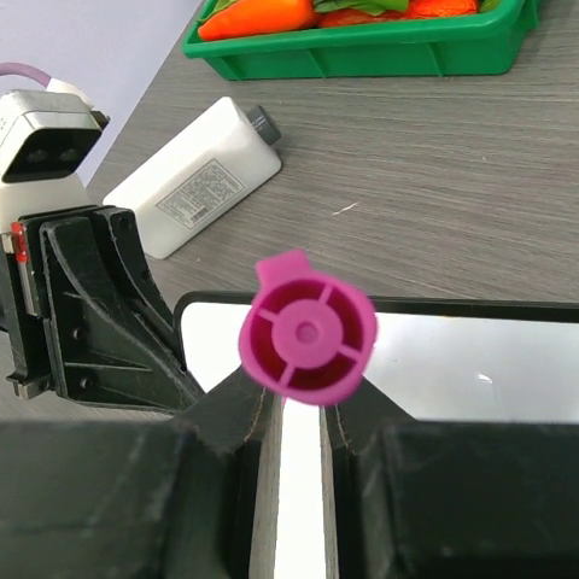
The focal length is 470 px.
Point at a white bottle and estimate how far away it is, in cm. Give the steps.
Pixel: (221, 157)
Edges: (171, 141), (227, 209)
Size in pixels = sqrt((227 - 171)**2 + (209 - 141)**2) = 88 px
Actual size ~ 7.9 cm
Distance from the camera = focal length * actual size / size in pixels = 470 * 7.9 / 88 = 42.2 cm
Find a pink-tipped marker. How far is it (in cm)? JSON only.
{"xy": [306, 337], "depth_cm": 6.3}
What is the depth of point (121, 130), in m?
0.652
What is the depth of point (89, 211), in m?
0.260
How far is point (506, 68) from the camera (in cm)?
35.4
